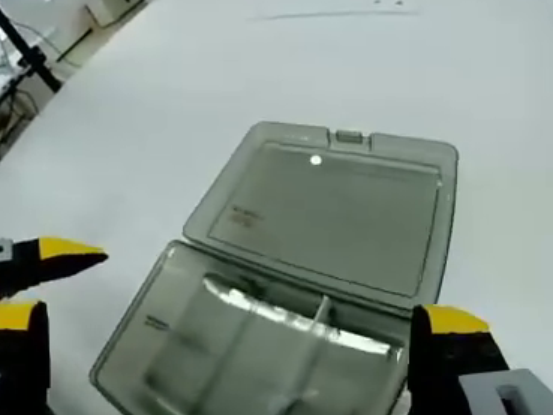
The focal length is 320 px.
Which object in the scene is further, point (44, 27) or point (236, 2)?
point (44, 27)

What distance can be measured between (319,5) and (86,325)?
508mm

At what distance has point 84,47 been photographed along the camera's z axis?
130.33 inches

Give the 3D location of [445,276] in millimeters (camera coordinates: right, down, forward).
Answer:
(109, 46, 179)

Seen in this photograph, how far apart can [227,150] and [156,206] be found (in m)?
0.086

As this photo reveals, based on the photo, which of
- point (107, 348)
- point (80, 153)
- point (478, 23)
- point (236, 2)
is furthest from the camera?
point (236, 2)

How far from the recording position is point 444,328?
0.081 metres

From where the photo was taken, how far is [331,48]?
1.098 feet

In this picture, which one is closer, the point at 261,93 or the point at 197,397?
the point at 197,397

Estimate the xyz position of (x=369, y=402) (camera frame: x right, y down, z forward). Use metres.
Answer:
(0.057, 0.113, 0.153)

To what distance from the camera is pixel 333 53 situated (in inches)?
12.95

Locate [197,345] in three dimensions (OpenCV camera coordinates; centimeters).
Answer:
(-5.1, 9.7, 20.0)

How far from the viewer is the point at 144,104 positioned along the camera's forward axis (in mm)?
397

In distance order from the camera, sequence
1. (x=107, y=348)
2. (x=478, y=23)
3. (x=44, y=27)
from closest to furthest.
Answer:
(x=107, y=348) → (x=478, y=23) → (x=44, y=27)

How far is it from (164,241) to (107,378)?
0.420ft

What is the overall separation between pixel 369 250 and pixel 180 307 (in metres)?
0.138

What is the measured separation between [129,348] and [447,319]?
18.3cm

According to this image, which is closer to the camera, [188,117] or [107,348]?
[107,348]

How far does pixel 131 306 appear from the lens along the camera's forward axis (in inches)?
7.03

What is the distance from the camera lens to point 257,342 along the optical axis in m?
0.192

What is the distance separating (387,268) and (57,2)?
5096mm

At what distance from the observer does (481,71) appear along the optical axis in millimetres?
250

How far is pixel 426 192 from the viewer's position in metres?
0.187
